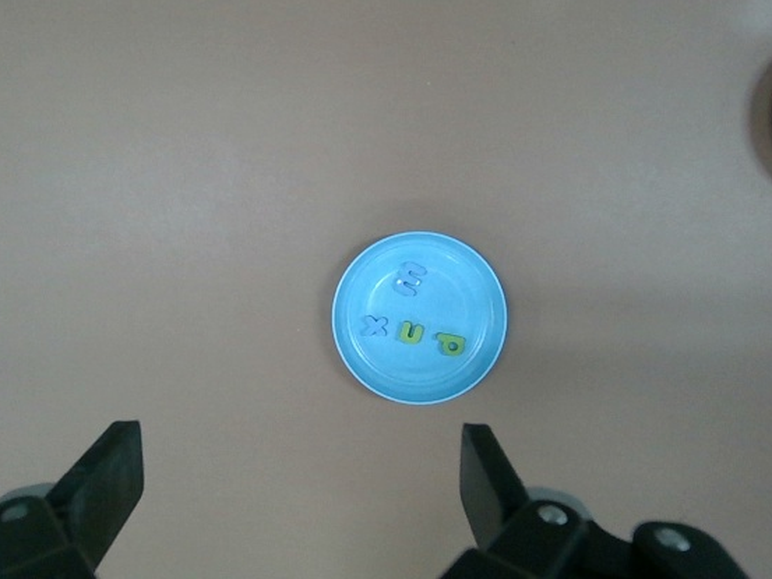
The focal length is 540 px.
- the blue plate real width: 199 millimetres
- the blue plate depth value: 642 millimetres
